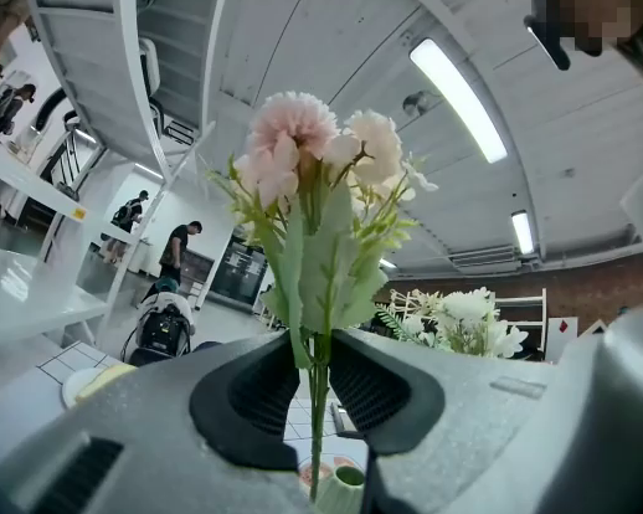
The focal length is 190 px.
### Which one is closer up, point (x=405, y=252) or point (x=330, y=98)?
Point (x=330, y=98)

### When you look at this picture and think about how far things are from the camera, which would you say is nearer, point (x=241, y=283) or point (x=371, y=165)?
Point (x=371, y=165)

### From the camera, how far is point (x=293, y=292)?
0.10 metres

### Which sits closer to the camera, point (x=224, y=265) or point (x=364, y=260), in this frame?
Point (x=364, y=260)

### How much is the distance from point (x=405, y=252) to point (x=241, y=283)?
4.18 metres

